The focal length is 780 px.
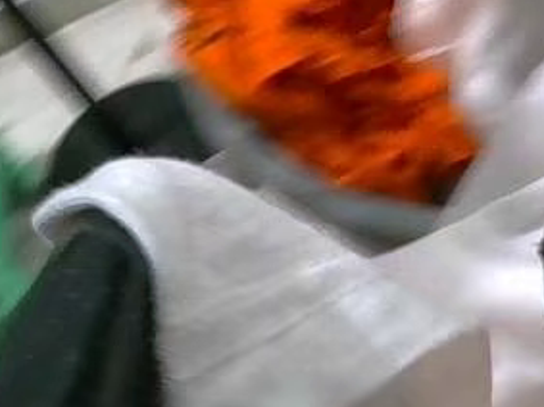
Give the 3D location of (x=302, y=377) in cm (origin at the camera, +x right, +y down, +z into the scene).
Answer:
(0.4, 2.1, 9.4)

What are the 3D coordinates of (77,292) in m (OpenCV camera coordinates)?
(-0.018, 0.009, 0.074)

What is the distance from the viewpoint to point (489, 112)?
0.32 metres

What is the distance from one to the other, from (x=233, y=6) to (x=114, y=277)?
13.20 inches

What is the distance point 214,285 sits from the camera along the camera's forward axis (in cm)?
8.8

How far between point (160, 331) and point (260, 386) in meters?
0.02

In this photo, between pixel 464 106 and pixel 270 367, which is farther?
pixel 464 106

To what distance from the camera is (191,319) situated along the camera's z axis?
8.5 centimetres

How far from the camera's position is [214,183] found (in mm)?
98

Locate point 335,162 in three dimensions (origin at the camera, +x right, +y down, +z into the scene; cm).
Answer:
(3.0, -1.9, 36.1)

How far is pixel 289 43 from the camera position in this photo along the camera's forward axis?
368mm

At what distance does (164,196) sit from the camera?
9.1cm

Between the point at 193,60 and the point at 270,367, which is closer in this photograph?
the point at 270,367

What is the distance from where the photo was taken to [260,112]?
365mm

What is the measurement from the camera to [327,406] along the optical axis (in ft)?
0.31

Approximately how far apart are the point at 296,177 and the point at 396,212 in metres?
0.06

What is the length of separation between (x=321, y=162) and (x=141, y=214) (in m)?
0.28

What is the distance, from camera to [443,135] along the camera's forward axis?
1.172ft

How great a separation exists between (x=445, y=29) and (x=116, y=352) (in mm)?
315

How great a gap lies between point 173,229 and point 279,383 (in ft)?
0.07
